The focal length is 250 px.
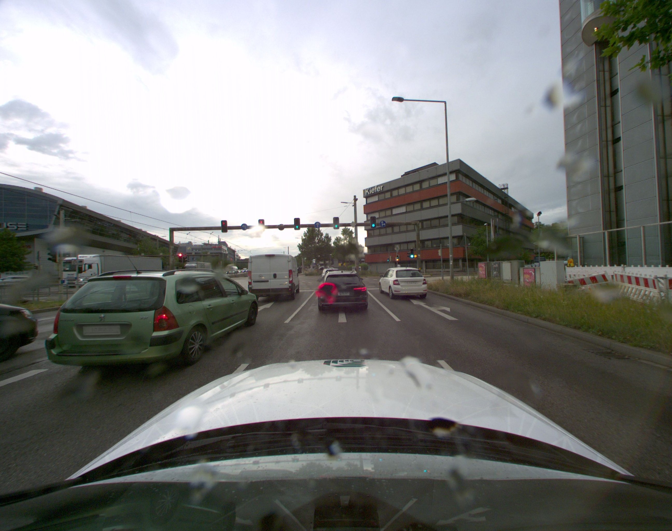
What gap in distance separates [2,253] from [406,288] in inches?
2458

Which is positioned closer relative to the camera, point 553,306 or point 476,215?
point 553,306

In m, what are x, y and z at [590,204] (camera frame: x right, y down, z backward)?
(18.65, -4.34, -18.78)

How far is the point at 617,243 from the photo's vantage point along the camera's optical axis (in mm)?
17965

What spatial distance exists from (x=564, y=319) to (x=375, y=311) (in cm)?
484

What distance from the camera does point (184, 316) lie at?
3753 mm

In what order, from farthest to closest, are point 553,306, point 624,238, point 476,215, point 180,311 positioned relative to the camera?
point 476,215, point 624,238, point 553,306, point 180,311

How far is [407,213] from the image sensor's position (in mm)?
53004

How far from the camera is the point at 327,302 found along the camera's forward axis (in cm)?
816

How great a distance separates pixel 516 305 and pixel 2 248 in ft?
220

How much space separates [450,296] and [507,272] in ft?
11.8

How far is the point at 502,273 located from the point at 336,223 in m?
13.3

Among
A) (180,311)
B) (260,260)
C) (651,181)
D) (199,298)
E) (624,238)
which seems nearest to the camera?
(180,311)

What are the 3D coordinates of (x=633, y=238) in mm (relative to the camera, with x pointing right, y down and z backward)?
(18830, -1647, -16163)

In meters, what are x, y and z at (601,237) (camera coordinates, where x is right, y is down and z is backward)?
(18.74, -1.86, -18.06)

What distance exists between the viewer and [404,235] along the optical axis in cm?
5367

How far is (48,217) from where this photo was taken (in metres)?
47.7

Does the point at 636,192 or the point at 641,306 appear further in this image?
the point at 636,192

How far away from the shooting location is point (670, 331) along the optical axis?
168 inches

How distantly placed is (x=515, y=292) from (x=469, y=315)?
2398 mm

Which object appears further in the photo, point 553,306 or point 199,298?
point 553,306

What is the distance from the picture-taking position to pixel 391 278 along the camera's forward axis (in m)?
11.7

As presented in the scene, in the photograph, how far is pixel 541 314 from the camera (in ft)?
21.5
